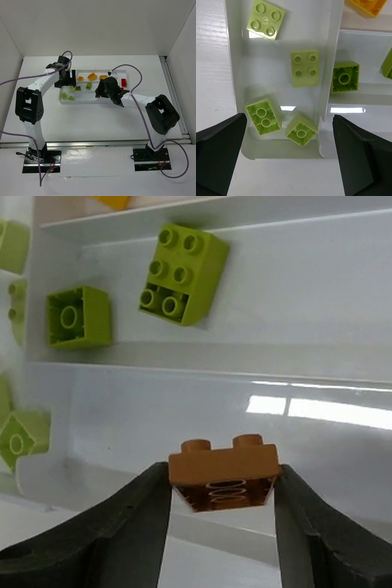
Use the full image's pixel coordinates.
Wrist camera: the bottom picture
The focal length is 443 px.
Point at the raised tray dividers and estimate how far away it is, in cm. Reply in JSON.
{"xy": [318, 365], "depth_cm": 20.8}
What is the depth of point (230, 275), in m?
0.230
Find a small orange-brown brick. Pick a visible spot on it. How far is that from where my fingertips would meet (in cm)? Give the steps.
Where the fingertips would meet: at (220, 475), depth ≈ 14.9 cm
Small orange-brown brick: at (223, 461), depth ≈ 13.2 cm
Forward = object depth - fingertip depth = 13.2 - 14.9 = -1.7 cm
Right of the fingertips ≈ 0.2 cm
Down from the fingertips ≈ -0.6 cm
Total distance = √(forward² + right² + down²) = √((-1.7)² + 0.2² + (-0.6)²) = 1.8 cm
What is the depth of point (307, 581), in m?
0.072
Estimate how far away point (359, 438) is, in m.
0.200
